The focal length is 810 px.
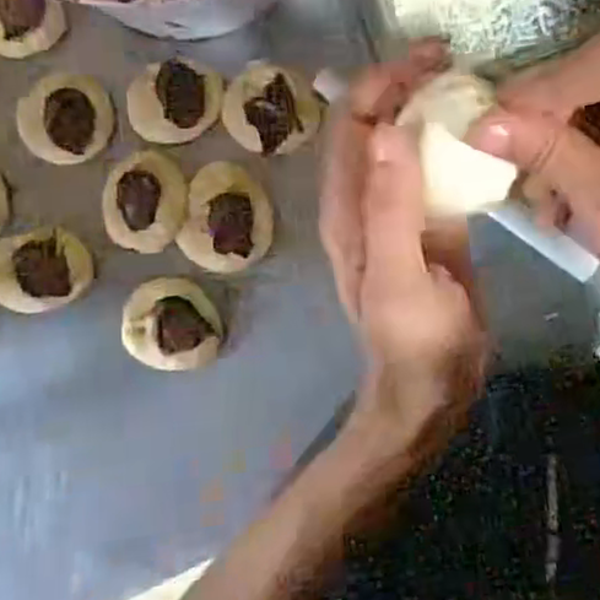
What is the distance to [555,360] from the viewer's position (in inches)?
12.78

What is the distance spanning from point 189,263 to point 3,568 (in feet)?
0.863

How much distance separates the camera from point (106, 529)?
662 millimetres

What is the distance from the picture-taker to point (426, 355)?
0.292 metres

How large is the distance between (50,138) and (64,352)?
0.163 metres

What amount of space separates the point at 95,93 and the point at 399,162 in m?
0.429

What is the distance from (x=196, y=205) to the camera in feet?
2.067

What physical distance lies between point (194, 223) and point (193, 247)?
18 mm

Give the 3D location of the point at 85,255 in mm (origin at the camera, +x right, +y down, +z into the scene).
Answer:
(-158, -36, 646)

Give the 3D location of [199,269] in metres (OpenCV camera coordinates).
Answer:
(-0.074, -0.025, 0.636)

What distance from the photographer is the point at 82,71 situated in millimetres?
642

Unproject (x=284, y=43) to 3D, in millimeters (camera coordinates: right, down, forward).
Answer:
(-13, -201, 628)

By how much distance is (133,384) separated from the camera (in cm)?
65.0

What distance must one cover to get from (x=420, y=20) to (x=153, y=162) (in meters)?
0.230

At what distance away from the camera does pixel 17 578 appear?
673 mm

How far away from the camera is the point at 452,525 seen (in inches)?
12.67

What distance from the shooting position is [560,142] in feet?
0.833
